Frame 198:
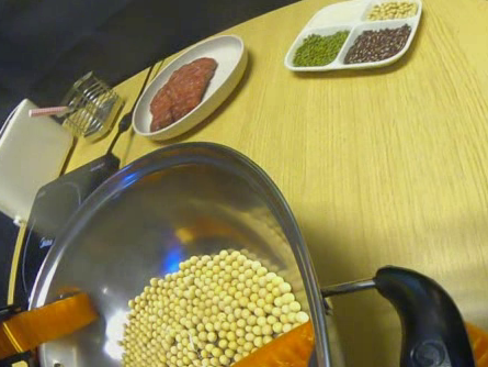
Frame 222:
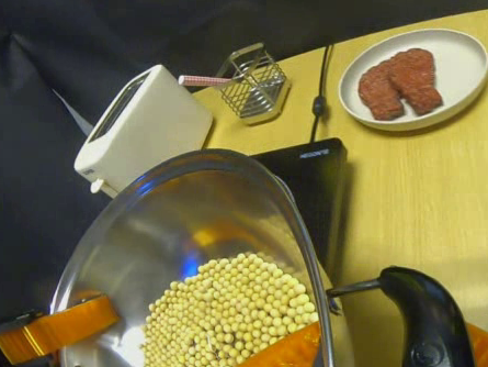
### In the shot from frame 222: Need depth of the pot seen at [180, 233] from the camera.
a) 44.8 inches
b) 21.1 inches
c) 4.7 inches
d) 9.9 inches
d) 9.9 inches

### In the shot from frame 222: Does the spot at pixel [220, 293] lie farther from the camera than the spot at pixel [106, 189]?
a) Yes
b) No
b) No

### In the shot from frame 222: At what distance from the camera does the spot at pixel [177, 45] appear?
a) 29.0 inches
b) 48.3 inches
a) 29.0 inches

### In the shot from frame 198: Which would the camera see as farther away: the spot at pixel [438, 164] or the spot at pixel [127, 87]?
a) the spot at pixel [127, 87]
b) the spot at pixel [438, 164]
a) the spot at pixel [127, 87]

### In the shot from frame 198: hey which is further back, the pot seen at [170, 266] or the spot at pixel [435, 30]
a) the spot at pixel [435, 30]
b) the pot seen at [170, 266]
a) the spot at pixel [435, 30]

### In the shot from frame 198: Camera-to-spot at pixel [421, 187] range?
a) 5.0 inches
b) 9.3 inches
b) 9.3 inches

